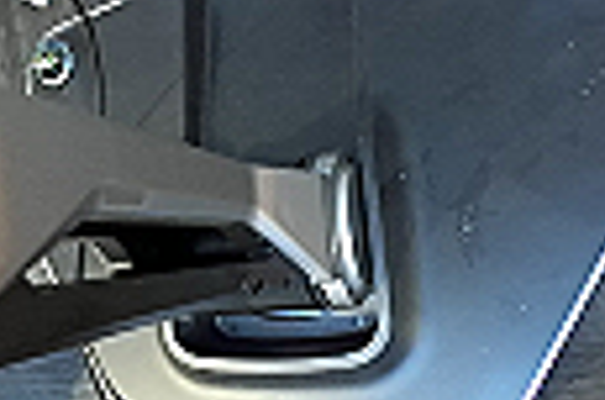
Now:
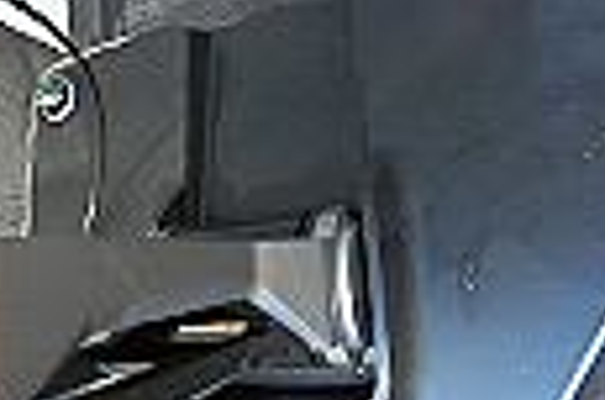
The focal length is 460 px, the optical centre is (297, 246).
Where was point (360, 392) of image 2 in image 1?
[360, 337]
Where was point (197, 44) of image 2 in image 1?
[192, 2]
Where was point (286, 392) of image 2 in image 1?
[289, 339]
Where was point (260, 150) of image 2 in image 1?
[258, 105]
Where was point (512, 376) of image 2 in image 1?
[512, 314]
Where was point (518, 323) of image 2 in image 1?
[516, 261]
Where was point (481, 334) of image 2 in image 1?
[480, 273]
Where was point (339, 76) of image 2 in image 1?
[336, 29]
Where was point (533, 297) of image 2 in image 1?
[531, 234]
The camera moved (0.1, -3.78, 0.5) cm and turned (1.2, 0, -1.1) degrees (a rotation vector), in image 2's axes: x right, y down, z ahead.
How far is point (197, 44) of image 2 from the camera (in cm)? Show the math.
Same point in image 1: (192, 2)
Lens distortion: small
With the camera's turn undone = (192, 2) rotated by (-1.2, 0, 1.1) degrees = (198, 12)
Parallax in y = 12 - 44 = -32 px
Pixels from centre = 12 - 246 = -234 px
Depth = (focal length * move down - pixels from centre * move ahead) / parallax = (460 * (-3.78) - (-234) * 0.5) / (-32) = (-1738.8 - (-117)) / (-32) = -1621.8 / (-32) = 50.7 cm
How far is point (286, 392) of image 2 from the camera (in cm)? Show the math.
Same point in image 1: (289, 339)
Lens distortion: small
With the camera's turn undone = (289, 339) rotated by (-1.2, 0, 1.1) degrees = (287, 349)
Parallax in y = 349 - 392 = -43 px
Pixels from centre = 349 - 246 = 103 px
Depth = (focal length * move down - pixels from centre * move ahead) / parallax = (460 * (-3.78) - 103 * 0.5) / (-43) = (-1738.8 - 51.5) / (-43) = -1790.3 / (-43) = 41.6 cm
